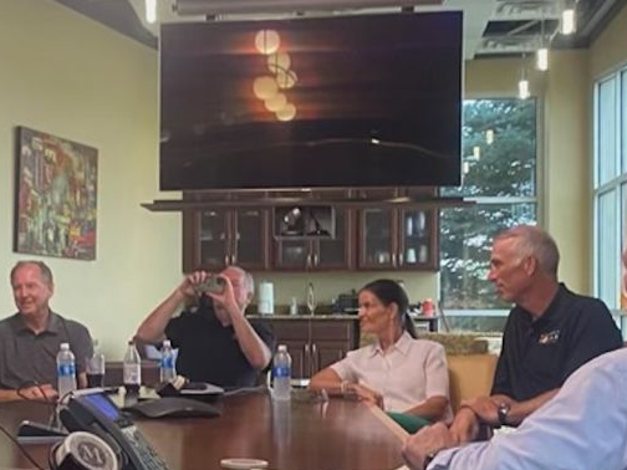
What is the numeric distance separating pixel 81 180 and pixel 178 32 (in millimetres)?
1932

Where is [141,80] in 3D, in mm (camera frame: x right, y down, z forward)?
(-1488, -1337, 9098)

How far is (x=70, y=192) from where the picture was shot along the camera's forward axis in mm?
7819

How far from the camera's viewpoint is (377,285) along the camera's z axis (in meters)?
4.28

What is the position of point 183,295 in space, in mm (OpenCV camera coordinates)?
(-558, 258, 4502)

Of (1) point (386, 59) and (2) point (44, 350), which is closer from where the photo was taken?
(2) point (44, 350)

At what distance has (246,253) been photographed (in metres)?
9.29

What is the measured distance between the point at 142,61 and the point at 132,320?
7.31ft

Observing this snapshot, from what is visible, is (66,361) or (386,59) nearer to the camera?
(66,361)

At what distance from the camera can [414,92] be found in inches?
251

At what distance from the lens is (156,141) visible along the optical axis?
9.28m

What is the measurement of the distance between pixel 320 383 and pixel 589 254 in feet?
21.0

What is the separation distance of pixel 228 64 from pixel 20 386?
2963mm

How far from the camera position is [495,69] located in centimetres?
1037

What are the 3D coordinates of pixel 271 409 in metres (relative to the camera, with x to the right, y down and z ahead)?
(-0.12, 0.52, 3.14)

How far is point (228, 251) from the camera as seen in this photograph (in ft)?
30.5

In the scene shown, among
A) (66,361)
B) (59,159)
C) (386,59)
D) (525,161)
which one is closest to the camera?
(66,361)

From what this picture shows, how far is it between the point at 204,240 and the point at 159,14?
7.18ft

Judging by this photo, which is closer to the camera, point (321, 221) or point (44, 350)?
point (44, 350)

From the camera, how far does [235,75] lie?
6.49 m

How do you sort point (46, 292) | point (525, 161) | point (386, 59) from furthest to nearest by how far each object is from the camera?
point (525, 161)
point (386, 59)
point (46, 292)

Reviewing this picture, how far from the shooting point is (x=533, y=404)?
3319 millimetres

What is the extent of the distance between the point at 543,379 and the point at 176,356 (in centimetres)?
153
